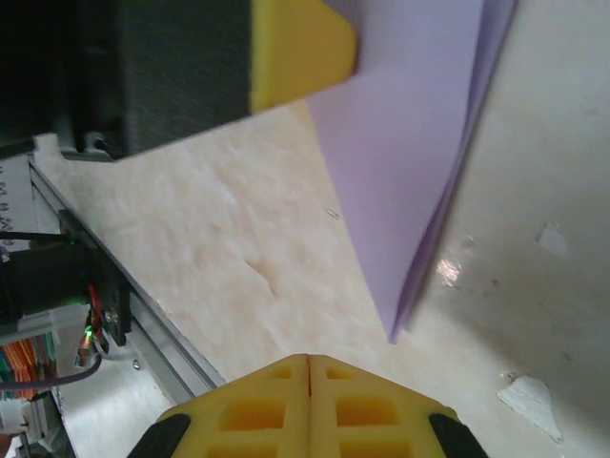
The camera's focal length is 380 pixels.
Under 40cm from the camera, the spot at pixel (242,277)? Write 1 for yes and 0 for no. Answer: 1
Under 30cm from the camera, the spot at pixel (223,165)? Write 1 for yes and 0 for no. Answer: 1
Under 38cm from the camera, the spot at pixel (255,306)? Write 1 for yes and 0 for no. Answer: 1
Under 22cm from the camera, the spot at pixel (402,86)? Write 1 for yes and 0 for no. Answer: 1
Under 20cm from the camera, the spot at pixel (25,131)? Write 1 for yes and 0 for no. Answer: 1
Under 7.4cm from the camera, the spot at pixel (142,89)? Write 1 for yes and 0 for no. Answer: 0
